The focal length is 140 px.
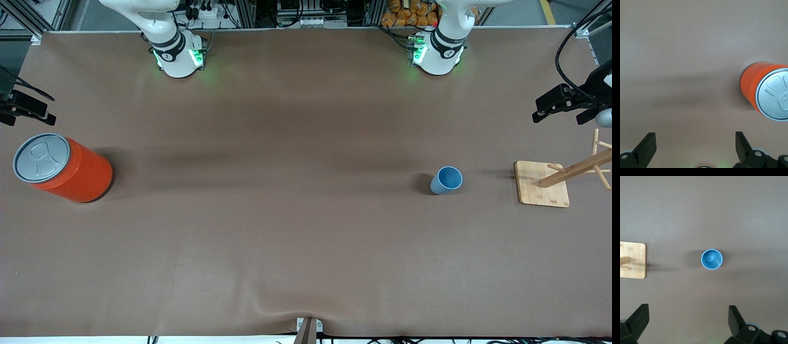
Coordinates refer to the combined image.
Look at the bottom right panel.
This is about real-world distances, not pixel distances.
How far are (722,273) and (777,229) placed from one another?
31.2 centimetres

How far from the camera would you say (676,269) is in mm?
613

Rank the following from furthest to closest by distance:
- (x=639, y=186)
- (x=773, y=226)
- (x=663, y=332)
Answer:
(x=663, y=332) → (x=773, y=226) → (x=639, y=186)

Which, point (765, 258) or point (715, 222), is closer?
point (715, 222)

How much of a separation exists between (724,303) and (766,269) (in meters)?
0.249

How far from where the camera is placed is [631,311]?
0.630m

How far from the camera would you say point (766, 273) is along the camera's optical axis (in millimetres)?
643

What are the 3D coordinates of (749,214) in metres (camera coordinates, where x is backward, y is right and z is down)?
(-0.597, 0.197, -0.198)

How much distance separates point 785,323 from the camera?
27.14 inches

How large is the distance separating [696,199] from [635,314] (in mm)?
544

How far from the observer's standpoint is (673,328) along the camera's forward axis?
2.153 feet

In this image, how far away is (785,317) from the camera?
0.685 m

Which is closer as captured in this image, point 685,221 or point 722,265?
point 685,221

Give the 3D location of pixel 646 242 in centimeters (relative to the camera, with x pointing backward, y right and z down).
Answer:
(-58.5, -25.4, -7.8)

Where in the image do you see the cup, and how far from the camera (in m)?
[711,259], 0.612 m

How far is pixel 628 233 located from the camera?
574mm

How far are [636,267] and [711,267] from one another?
1.098 feet

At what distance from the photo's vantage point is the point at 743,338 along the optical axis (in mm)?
95
